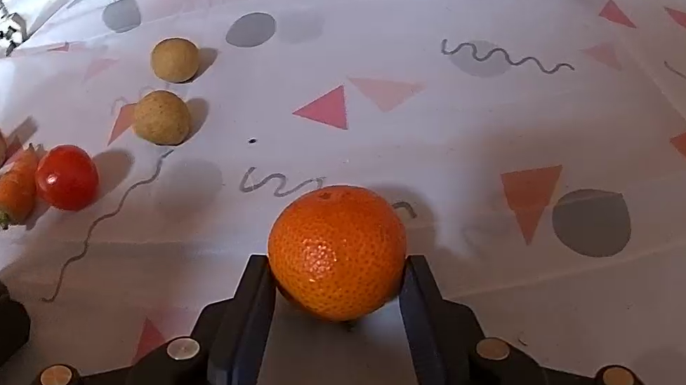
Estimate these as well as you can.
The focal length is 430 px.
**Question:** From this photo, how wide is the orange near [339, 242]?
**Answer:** For the orange near [339, 242], the width is 3.7 centimeters.

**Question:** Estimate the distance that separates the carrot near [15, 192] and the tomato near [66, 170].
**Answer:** Taking depth into account, the carrot near [15, 192] and the tomato near [66, 170] are 3.5 centimeters apart.

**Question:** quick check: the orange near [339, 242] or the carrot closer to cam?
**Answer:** Of the orange near [339, 242] and the carrot, the lower depth value goes to the orange.

